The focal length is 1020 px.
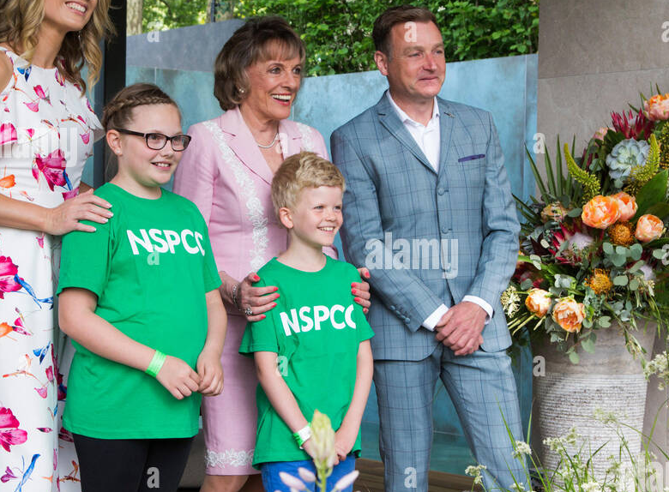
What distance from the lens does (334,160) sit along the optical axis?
114 inches

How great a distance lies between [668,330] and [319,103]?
4.39m

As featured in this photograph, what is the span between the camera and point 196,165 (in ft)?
8.56

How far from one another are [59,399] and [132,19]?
46.8ft

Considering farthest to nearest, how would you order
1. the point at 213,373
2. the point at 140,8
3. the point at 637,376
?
the point at 140,8 → the point at 637,376 → the point at 213,373

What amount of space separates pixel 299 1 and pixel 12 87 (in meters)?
12.2

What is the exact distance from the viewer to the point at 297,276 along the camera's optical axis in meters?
2.49

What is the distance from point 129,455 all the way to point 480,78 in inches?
172

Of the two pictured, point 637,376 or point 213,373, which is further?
point 637,376

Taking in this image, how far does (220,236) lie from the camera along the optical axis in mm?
2661

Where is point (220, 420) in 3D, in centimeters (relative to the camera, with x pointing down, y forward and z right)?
(44, 260, -29)

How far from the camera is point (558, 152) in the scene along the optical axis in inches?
152

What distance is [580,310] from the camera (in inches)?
127

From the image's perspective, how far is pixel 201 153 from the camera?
2.61 meters

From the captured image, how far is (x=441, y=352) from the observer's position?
288 cm

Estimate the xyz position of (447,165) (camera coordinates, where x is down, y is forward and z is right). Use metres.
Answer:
(-0.23, 2.88, 0.32)

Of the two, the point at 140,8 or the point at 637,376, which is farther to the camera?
the point at 140,8

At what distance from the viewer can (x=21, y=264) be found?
2275 mm

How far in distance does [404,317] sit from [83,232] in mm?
964

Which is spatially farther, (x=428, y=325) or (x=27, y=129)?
(x=428, y=325)

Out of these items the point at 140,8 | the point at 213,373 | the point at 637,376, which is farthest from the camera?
the point at 140,8

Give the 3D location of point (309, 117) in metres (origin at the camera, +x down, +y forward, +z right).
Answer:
(-0.93, 7.46, -0.18)

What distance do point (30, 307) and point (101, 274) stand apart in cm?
20
